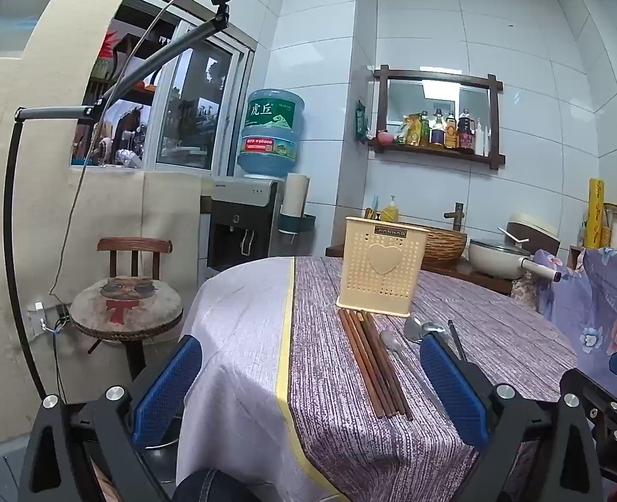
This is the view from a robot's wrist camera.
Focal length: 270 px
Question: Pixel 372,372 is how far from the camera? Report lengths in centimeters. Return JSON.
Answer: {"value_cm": 26.4}

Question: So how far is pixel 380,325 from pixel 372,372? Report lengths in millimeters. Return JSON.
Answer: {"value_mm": 139}

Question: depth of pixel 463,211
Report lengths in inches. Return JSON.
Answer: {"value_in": 49.7}

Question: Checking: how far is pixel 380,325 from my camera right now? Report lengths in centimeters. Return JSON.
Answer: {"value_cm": 39.6}

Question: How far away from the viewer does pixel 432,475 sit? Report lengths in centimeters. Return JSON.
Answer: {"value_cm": 15.7}

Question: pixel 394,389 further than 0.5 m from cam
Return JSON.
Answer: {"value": false}

